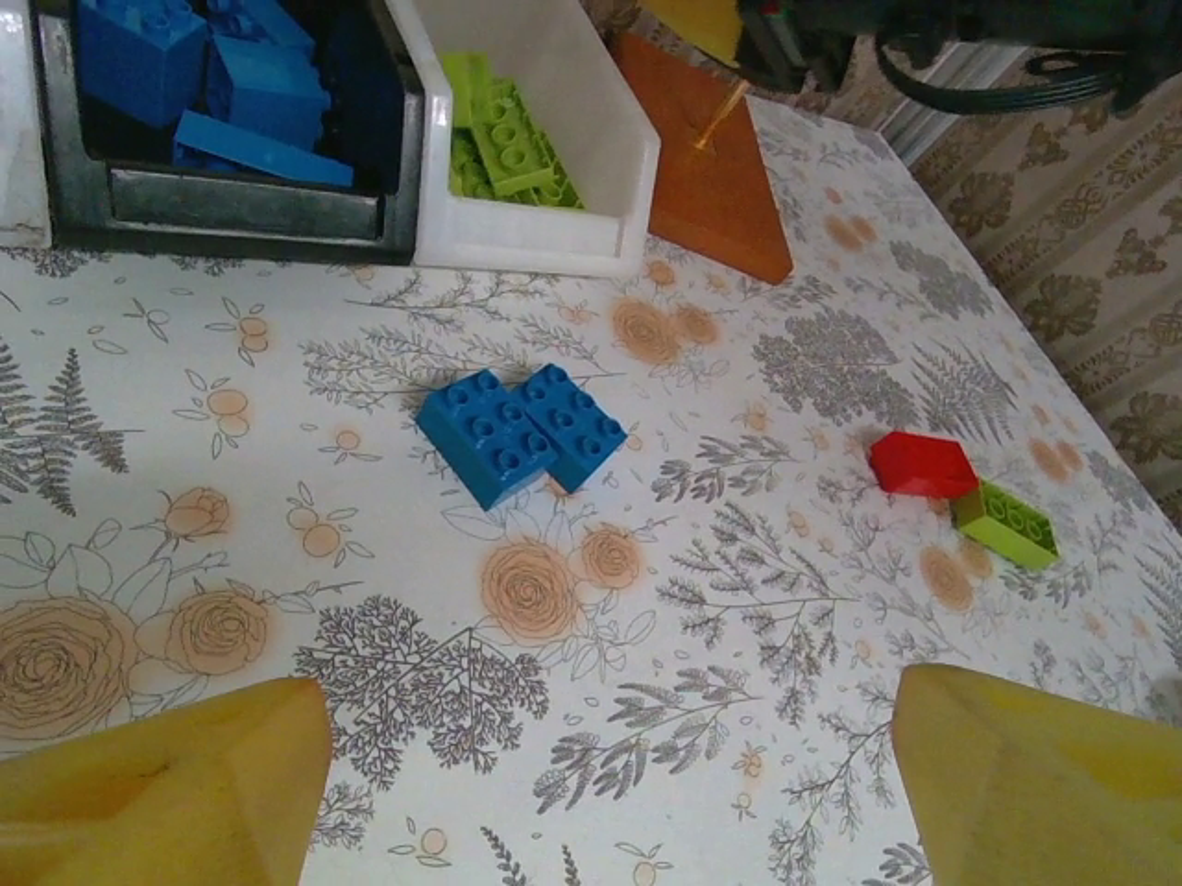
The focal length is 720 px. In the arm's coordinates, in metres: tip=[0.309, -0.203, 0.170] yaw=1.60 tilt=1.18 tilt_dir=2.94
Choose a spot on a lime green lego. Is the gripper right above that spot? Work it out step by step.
Lime green lego: pixel (1016, 530)
Going straight down, the gripper lands at: (348, 870)
Offset right in the picture ≈ 0.354 m
Offset up in the picture ≈ 0.196 m
Picture right, in the arm's axes = (cos(yaw), sin(yaw)) = (cos(1.60), sin(1.60)) = (-0.029, 1.000)
Picture up, in the arm's axes = (-sin(yaw), cos(yaw)) = (-1.000, -0.029)
Move = offset right × picture right + offset up × picture up = 0.354 × (-0.029, 1.000) + 0.196 × (-1.000, -0.029) = (-0.206, 0.348) m
New position = tip + move = (0.309, -0.203) + (-0.206, 0.348) = (0.103, 0.145) m
Distance to move = √((-0.206)² + 0.348²) = 0.404 m
Lined up (within 0.02 m)? 0.404 ≥ 0.02, so no
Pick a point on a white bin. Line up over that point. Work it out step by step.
White bin: pixel (543, 45)
Going straight down, the gripper lands at: (348, 870)
Offset right in the picture ≈ 0.011 m
Offset up in the picture ≈ 0.393 m
Picture right, in the arm's axes = (cos(yaw), sin(yaw)) = (cos(1.60), sin(1.60)) = (-0.029, 1.000)
Picture up, in the arm's axes = (-sin(yaw), cos(yaw)) = (-1.000, -0.029)
Move = offset right × picture right + offset up × picture up = 0.011 × (-0.029, 1.000) + 0.393 × (-1.000, -0.029) = (-0.393, 0.000) m
New position = tip + move = (0.309, -0.203) + (-0.393, 0.000) = (-0.084, -0.203) m
Distance to move = √((-0.393)² + 0.000²) = 0.393 m
Lined up before moving (within 0.02 m)? 0.393 ≥ 0.02, so no
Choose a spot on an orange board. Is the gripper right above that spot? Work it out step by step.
Orange board: pixel (715, 211)
Going straight down, the gripper lands at: (348, 870)
Offset right in the picture ≈ 0.150 m
Offset up in the picture ≈ 0.376 m
Picture right, in the arm's axes = (cos(yaw), sin(yaw)) = (cos(1.60), sin(1.60)) = (-0.029, 1.000)
Picture up, in the arm's axes = (-sin(yaw), cos(yaw)) = (-1.000, -0.029)
Move = offset right × picture right + offset up × picture up = 0.150 × (-0.029, 1.000) + 0.376 × (-1.000, -0.029) = (-0.380, 0.139) m
New position = tip + move = (0.309, -0.203) + (-0.380, 0.139) = (-0.071, -0.064) m
Distance to move = √((-0.380)² + 0.139²) = 0.405 m
Lined up (within 0.02 m)? 0.405 ≥ 0.02, so no
